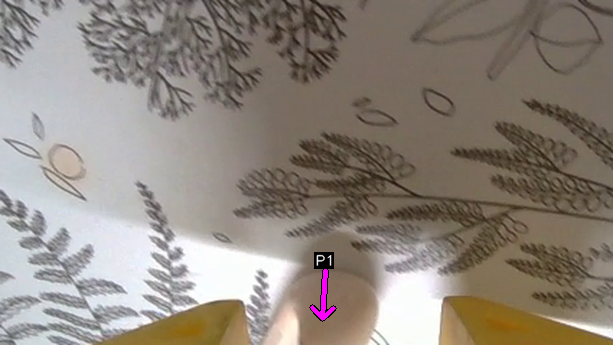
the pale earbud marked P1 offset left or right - 0.4 centimetres left.
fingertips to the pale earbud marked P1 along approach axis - 0.6 centimetres.
